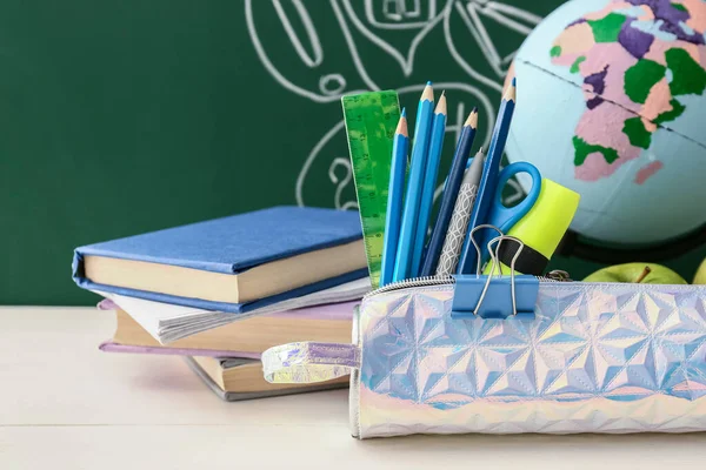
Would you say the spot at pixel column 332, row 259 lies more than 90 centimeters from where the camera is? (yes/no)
No
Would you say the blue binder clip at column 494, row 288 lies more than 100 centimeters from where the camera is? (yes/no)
No
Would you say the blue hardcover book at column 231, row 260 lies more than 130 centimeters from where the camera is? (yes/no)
No
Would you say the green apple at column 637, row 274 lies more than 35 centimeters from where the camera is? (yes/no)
Yes
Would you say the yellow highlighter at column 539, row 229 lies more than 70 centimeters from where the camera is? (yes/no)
No
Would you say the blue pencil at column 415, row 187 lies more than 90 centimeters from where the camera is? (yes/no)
No
